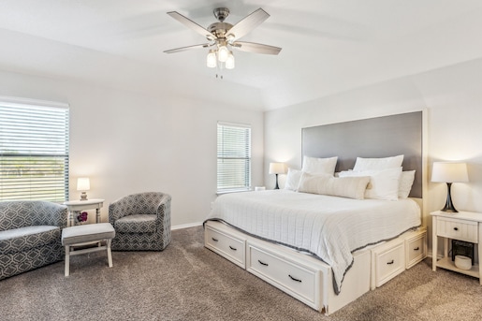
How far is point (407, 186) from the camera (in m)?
3.332
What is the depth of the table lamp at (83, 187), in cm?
361.5
